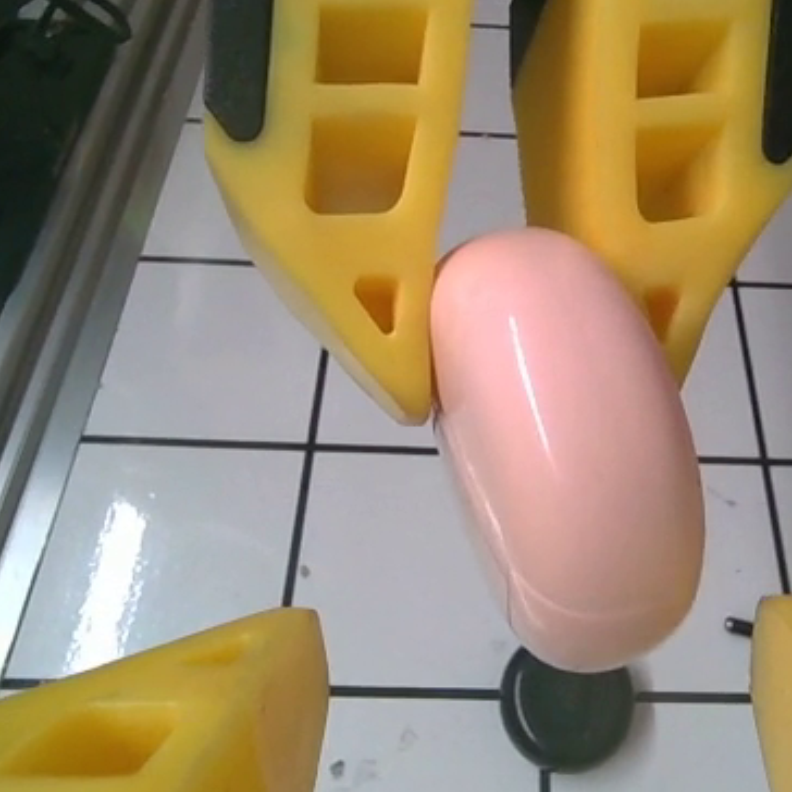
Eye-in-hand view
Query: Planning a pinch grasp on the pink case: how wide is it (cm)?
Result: around 2.3 centimetres
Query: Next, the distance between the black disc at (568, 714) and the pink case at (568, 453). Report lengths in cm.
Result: around 25.9 centimetres
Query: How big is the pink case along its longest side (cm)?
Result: around 4.3 centimetres
